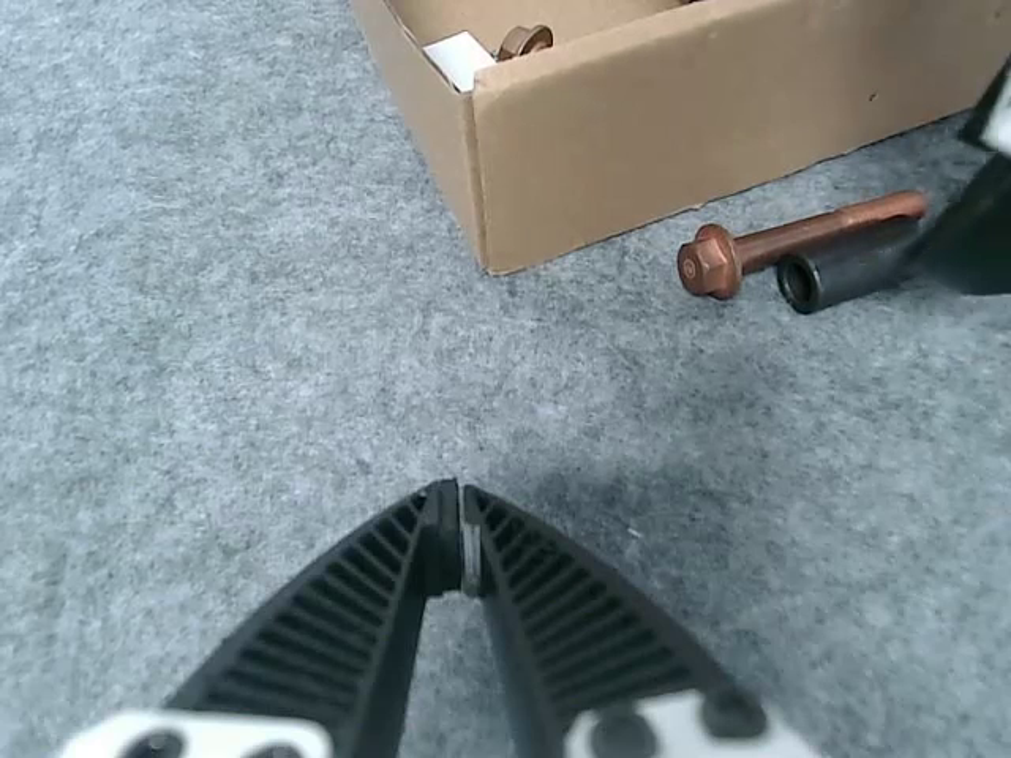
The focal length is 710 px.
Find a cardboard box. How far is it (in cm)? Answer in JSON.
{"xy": [665, 106], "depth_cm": 17.1}
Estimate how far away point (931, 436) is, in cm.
18.1
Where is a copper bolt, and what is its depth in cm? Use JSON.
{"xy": [517, 43], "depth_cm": 22.2}
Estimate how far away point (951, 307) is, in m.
0.197
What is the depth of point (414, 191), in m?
0.222
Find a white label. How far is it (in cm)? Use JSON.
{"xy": [458, 54], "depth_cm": 24.3}
